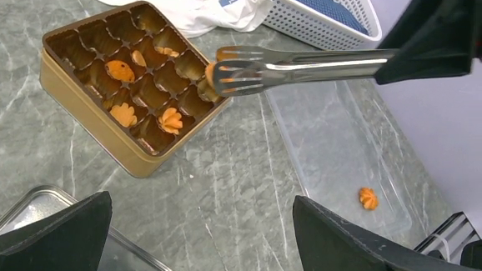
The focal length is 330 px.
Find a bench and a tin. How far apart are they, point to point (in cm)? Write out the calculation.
Bench: pixel (223, 194), depth ≈ 44.7 cm
Tin: pixel (82, 94), depth ≈ 34.5 cm
Gap across the image ≈ 19.2 cm
Depth gap = 44.7 − 34.5 = 10.2 cm
Distance = √(gap across the image² + depth gap²) = √(19.2² + 10.2²) = 21.7 cm
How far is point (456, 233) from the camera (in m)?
0.69
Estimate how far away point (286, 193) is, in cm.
50.3
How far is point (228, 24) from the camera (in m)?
0.59
